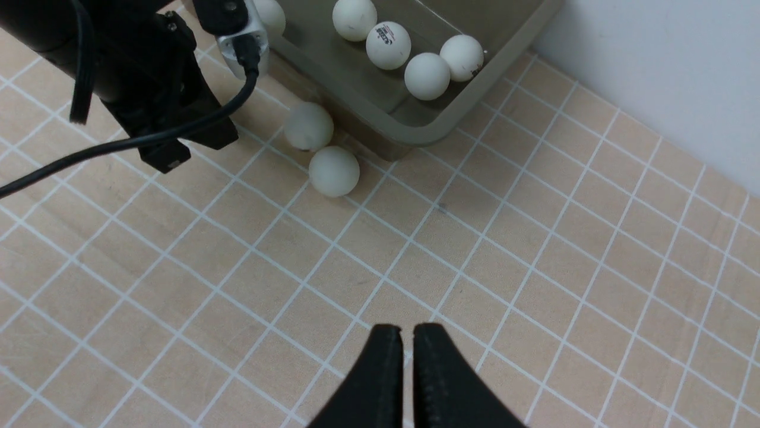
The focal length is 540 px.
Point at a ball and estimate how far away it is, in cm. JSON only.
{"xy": [463, 49], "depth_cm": 47.1}
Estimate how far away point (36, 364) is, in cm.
35.4
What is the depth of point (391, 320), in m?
0.406
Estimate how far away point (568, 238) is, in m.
0.460
